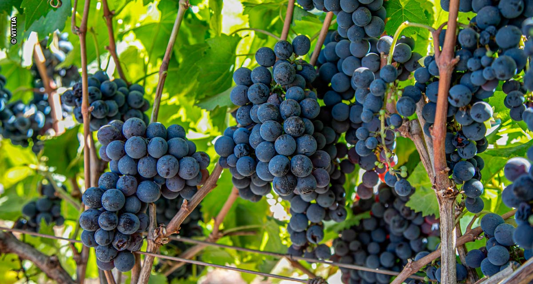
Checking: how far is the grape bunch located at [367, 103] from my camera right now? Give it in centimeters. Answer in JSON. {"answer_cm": 49.4}
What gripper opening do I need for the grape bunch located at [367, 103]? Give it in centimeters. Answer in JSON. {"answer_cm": 7.6}
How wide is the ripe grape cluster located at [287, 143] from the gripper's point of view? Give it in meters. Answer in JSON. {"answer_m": 0.093}
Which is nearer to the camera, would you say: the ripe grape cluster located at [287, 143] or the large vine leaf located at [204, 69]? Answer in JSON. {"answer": "ripe grape cluster"}
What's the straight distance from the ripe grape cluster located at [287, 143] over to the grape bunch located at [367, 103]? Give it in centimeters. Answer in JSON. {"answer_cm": 6.6}
